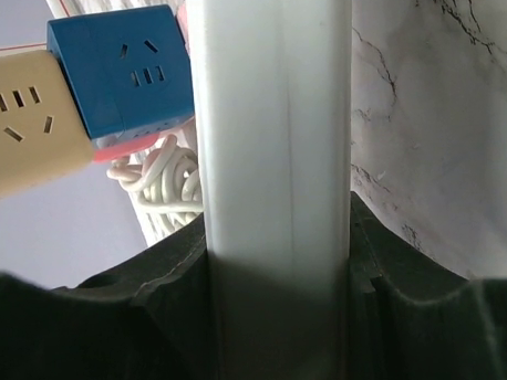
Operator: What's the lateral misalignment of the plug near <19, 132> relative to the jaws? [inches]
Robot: It's 5 in left.
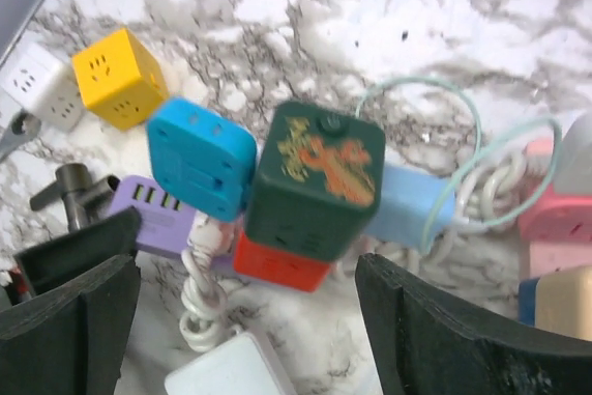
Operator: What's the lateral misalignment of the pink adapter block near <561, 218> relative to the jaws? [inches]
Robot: It's 7 in right.
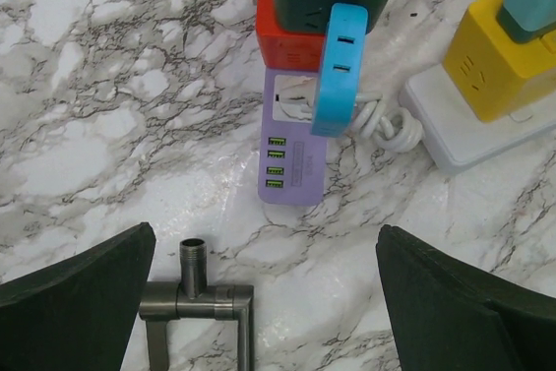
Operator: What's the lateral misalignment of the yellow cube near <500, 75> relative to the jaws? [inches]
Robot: It's 5 in right.
